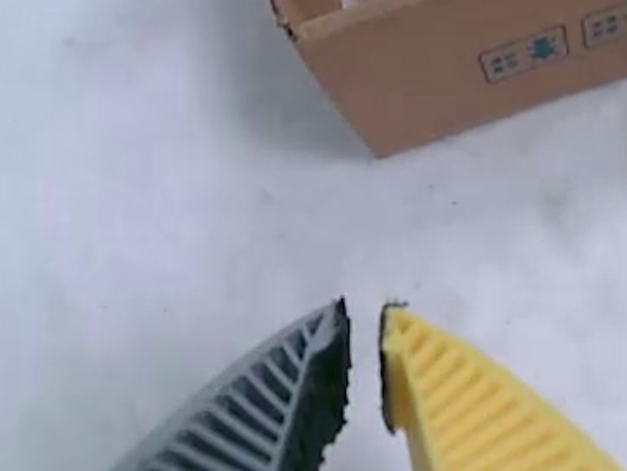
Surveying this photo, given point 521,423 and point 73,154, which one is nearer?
point 521,423

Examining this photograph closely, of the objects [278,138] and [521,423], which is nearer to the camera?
[521,423]

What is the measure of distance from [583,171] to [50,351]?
132 millimetres

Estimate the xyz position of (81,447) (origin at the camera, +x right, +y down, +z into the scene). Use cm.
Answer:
(-5.1, 4.7, 18.6)

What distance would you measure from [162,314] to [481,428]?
107mm

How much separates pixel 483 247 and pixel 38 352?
0.360ft

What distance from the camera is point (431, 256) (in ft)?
0.565

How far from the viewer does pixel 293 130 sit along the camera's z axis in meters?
0.197

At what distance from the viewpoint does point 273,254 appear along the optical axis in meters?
0.186

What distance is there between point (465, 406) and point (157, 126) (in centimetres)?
13.4

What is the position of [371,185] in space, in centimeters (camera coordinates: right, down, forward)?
(1.4, -1.2, 18.4)

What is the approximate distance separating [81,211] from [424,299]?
95 millimetres

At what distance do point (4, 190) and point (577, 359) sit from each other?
0.512 ft

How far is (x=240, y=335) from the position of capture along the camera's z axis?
0.597 feet

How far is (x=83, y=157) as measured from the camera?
216 mm

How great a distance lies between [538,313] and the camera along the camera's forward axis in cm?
16.0

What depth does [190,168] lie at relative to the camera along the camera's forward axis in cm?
20.3

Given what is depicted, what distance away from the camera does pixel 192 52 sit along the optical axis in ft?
0.712

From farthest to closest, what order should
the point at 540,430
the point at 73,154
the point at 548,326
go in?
the point at 73,154 > the point at 548,326 > the point at 540,430

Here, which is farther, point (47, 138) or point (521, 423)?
point (47, 138)

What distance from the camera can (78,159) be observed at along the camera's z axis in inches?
8.53

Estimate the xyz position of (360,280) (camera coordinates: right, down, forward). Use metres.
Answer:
(0.011, 0.010, 0.176)

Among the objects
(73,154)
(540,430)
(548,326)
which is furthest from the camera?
(73,154)
